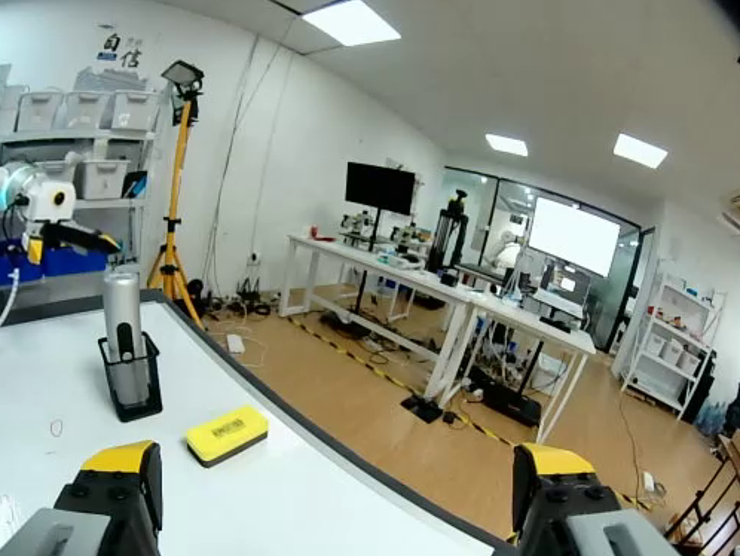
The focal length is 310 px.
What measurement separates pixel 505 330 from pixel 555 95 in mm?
2438

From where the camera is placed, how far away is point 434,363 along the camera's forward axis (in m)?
2.51

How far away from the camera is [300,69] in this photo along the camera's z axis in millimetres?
2712

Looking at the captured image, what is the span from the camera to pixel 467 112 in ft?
11.77

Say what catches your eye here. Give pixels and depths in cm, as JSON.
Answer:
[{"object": "probe", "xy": [124, 314], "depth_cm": 29.0}]

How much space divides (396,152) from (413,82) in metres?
1.41

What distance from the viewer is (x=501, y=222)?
17.961 ft

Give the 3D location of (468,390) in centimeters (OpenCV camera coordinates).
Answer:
(76.2, 82.2, 217.7)

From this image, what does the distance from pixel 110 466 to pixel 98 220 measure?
2386mm

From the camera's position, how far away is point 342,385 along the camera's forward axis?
1.90 metres

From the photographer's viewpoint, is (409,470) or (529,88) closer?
(409,470)

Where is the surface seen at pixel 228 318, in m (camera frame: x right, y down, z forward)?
(-1.179, 0.325, 2.406)

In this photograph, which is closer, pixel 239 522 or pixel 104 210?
pixel 239 522

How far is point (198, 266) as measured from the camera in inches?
96.37

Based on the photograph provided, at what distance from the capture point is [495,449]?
153.8 cm

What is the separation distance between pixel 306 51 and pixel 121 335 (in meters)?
3.39

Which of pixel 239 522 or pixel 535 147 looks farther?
pixel 535 147

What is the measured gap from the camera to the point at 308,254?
350.8 cm
